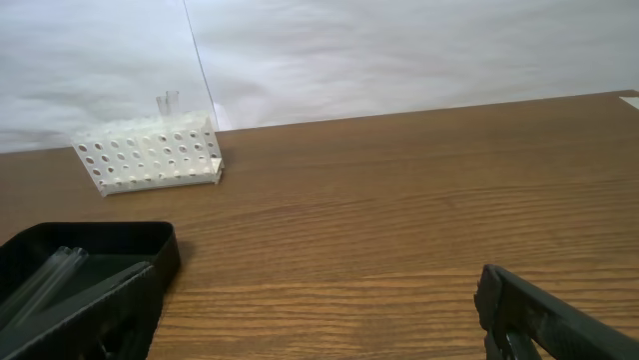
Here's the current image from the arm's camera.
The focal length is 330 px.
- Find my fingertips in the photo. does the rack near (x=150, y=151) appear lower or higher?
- In the photo, the rack near (x=150, y=151) appears higher than the fingertips.
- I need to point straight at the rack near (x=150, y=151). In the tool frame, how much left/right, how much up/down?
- Aligning the claw with the rack near (x=150, y=151) in the gripper frame takes 24.0 cm left and 10.2 cm down.
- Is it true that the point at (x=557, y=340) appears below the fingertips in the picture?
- Yes.
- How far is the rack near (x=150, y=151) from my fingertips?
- Measured from the fingertips, the rack near (x=150, y=151) is 43.0 cm away.
